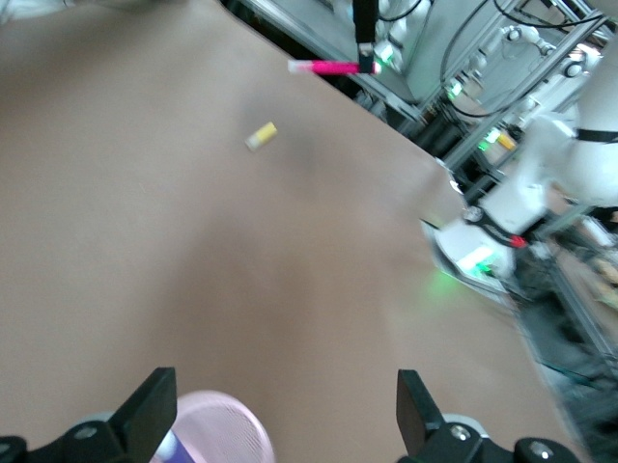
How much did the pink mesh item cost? I can't tell its price from the photo.
which is deeper the spot at pixel x=261, y=341 or the spot at pixel x=402, y=214 the spot at pixel x=402, y=214
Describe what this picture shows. A gripper's two black fingers are over a brownish tabletop with a small yellow and white object and a pale pink mesh item on it, while another gripper holds a bright pink object near white robot arms in the background.
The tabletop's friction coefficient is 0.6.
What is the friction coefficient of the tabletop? The tabletop's friction coefficient is 0.6.
need distance the spot at pixel x=263, y=267 to the point located at x=228, y=430
Round it. 27 cm
Would you say the point located at x=228, y=430 lies more than 43 cm from where the camera is? Return a boolean. false
